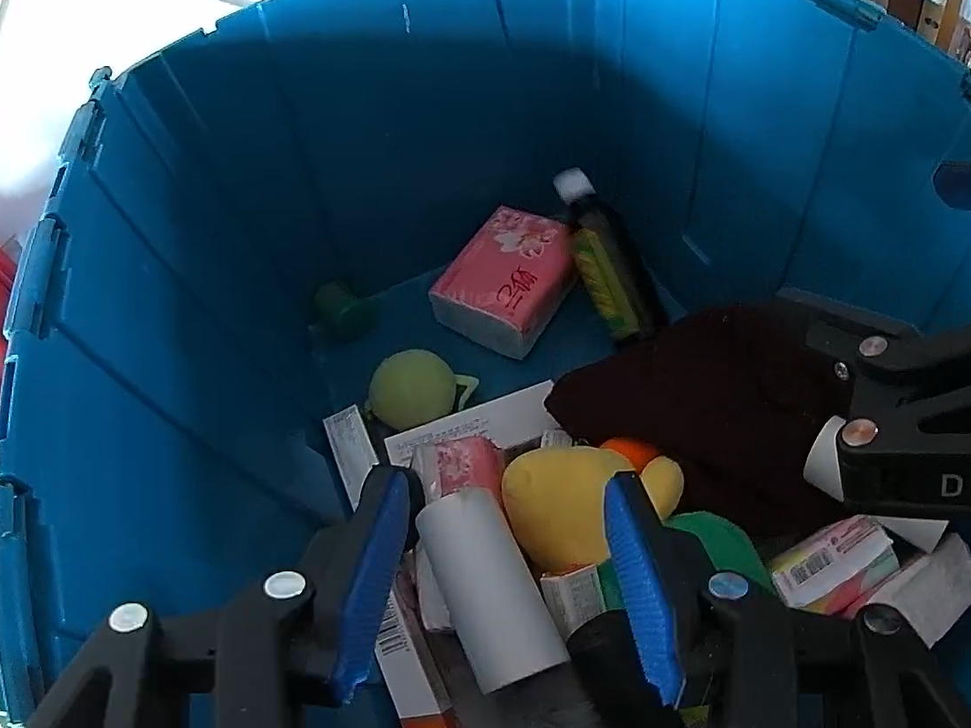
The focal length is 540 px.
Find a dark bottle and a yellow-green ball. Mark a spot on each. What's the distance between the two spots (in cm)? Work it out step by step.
Dark bottle: at (609, 269), depth ≈ 40.6 cm
Yellow-green ball: at (409, 384), depth ≈ 39.5 cm
Difference in the image plane ≈ 17.3 cm
Depth difference = 40.6 - 39.5 = 1.1 cm
Straight-line distance = √(difference in the image plane² + depth difference²) = √(17.3² + 1.1²) = 17.3 cm
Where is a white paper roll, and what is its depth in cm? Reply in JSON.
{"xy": [490, 594], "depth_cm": 23.0}
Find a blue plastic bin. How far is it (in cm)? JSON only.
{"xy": [414, 84], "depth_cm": 36.6}
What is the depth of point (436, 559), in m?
0.249
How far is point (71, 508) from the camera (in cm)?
10.9
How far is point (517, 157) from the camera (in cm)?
45.3
